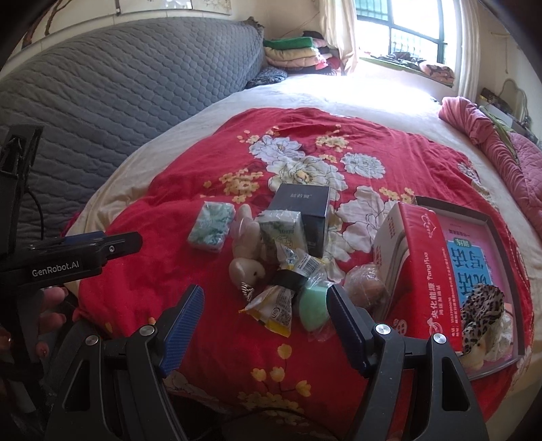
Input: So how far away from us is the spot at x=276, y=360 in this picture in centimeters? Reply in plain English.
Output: 19.3 cm.
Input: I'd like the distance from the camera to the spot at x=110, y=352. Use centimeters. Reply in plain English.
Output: Maybe 6.1 cm.
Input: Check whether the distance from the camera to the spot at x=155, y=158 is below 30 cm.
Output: no
